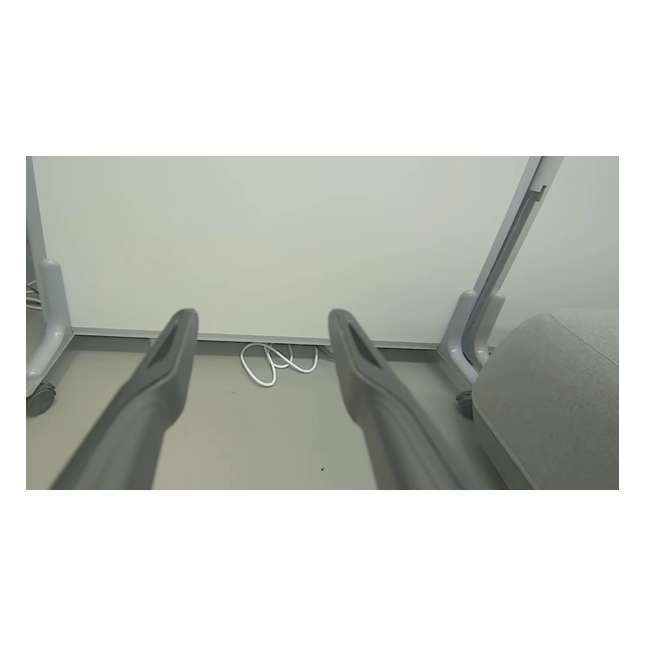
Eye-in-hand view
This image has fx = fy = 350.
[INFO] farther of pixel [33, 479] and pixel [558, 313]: pixel [558, 313]
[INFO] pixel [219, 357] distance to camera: 0.864 meters
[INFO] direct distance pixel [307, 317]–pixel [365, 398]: 0.762 meters
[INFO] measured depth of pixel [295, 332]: 0.860 meters
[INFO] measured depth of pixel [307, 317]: 0.840 meters
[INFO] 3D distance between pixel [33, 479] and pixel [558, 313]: 0.915 meters
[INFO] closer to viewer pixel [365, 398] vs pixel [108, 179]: pixel [365, 398]
